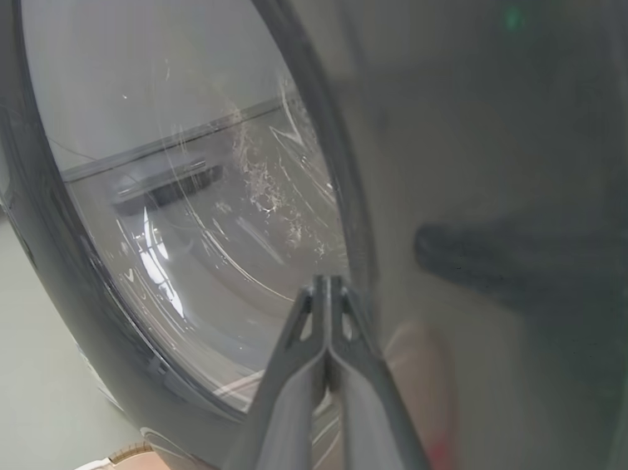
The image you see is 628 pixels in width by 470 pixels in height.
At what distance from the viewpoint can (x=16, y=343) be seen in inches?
26.25

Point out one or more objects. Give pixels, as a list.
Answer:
- glass bowl (179, 203)

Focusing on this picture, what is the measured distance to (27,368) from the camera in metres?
0.631

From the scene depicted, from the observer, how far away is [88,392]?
0.609m

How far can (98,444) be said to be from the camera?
54.5cm

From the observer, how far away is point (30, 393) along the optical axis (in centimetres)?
59.5

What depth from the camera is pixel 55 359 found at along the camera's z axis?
0.650 metres

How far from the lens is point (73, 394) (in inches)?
23.74

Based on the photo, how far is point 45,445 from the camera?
0.531m
